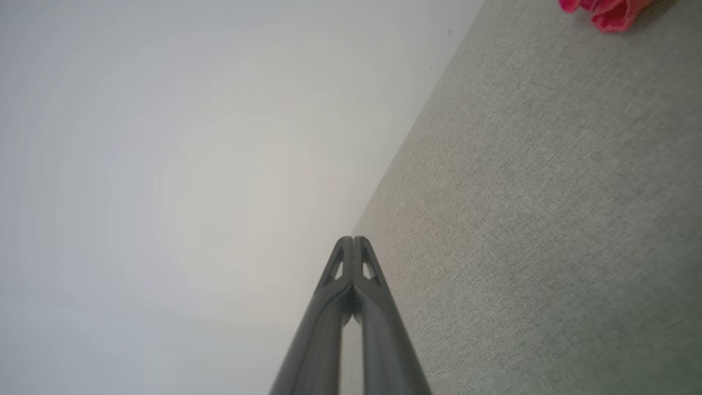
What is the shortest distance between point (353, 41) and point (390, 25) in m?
0.07

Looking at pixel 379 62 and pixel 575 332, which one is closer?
pixel 575 332

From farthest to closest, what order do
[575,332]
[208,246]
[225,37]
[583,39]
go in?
1. [208,246]
2. [225,37]
3. [583,39]
4. [575,332]

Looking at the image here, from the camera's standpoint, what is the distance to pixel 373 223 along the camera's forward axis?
0.39 m

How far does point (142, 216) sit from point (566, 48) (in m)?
0.81

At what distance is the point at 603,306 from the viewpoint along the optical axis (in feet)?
0.38

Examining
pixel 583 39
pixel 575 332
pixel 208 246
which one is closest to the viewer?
pixel 575 332

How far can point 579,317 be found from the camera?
123 millimetres

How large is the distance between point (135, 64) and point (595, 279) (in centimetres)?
68.9

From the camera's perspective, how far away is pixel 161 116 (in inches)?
21.28

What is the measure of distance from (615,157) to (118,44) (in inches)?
27.18

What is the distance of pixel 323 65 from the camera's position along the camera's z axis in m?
0.53

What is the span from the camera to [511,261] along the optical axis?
163 mm

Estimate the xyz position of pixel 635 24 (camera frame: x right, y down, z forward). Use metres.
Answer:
(0.150, -0.090, 0.132)

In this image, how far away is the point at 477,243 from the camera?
19.2 cm

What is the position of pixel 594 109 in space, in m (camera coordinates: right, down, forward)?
(0.133, -0.047, 0.142)

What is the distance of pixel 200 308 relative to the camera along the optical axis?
830 millimetres

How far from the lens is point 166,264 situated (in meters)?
0.74

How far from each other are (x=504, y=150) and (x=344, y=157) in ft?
1.54

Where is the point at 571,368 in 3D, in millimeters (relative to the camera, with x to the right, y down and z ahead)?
(102, 80, 120)

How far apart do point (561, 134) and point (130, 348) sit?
43.27 inches

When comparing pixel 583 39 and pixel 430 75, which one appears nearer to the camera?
pixel 583 39

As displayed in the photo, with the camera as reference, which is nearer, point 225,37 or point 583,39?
point 583,39
